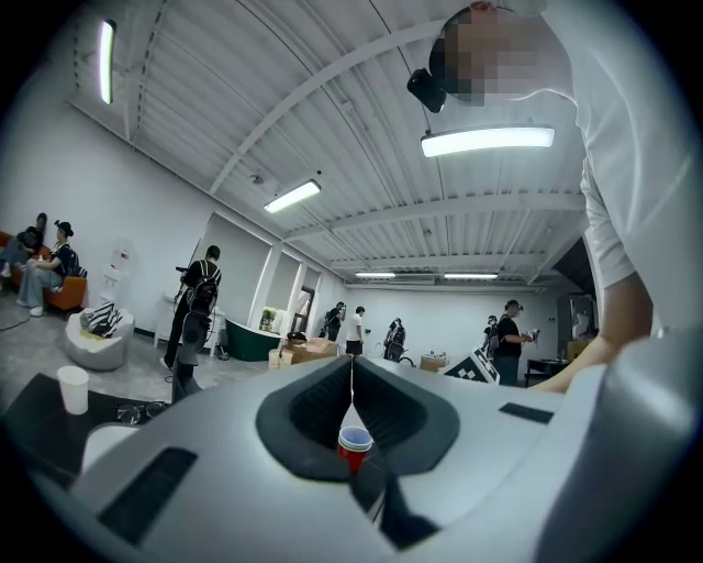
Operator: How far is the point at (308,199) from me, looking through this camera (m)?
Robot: It's about 2.519 meters away.
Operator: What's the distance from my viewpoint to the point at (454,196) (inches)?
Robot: About 73.6 inches.
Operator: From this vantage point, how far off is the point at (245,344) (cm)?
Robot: 250.5 centimeters.
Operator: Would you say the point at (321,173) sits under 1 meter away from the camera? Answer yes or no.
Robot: No.
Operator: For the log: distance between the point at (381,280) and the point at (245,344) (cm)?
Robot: Best guess: 381.8 centimeters.
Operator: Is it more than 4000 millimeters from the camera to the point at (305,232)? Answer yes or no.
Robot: No.
